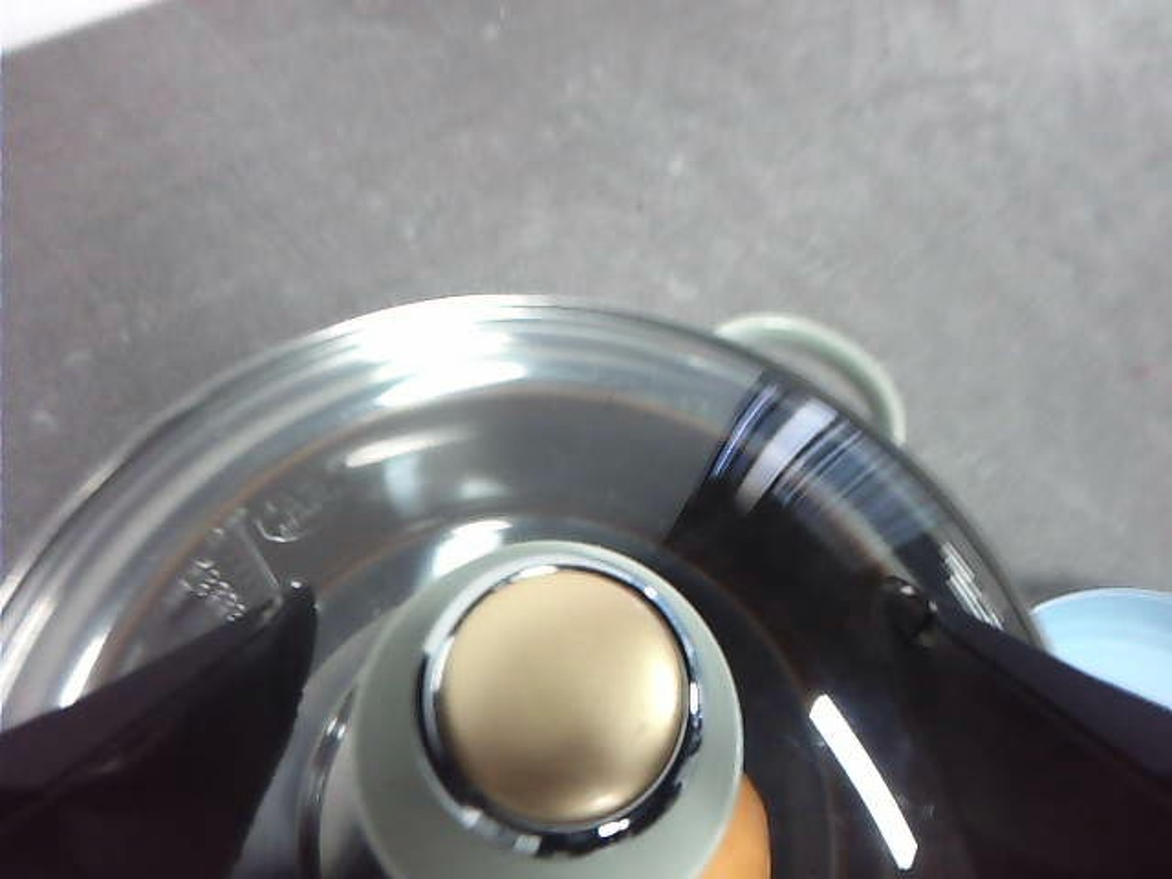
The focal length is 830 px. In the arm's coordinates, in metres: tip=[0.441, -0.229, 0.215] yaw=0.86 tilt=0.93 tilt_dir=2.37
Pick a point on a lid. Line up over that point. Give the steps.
Lid: at (592, 522)
Spot straight below the gripper: (597, 617)
Error right in the image ~ 0.005 m
Error up in the image ~ 0.066 m
Image right, in the arm's axes = (cos(yaw), sin(yaw)) = (cos(0.86), sin(0.86)) = (0.652, 0.758)
Image up, in the arm's axes = (-sin(yaw), cos(yaw)) = (-0.758, 0.652)
Move = error right * image right + error up * image up = 0.005 * (0.652, 0.758) + 0.066 * (-0.758, 0.652) = (-0.047, 0.047) m
New position = tip + move = (0.441, -0.229) + (-0.047, 0.047) = (0.394, -0.182) m
Length of the move = sqrt((-0.047)**2 + 0.047**2) = 0.066 m
Lined up to begin with (within 0.02 m)? 0.066 >= 0.02, so no
